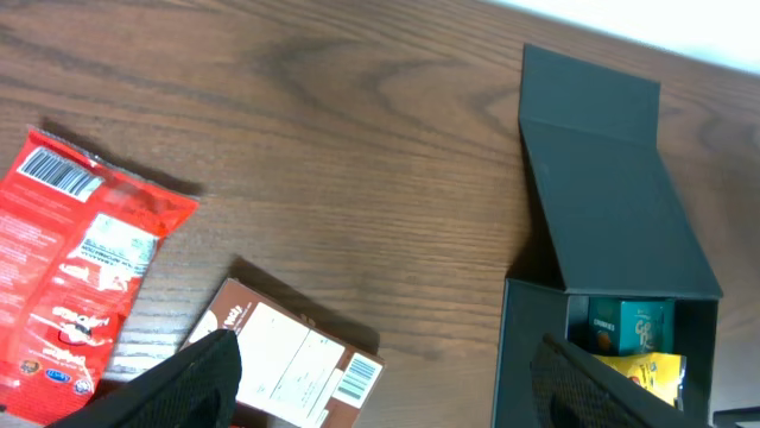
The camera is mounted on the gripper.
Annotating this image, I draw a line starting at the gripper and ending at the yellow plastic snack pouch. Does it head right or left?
right
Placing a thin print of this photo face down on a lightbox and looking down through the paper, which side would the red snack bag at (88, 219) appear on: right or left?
right
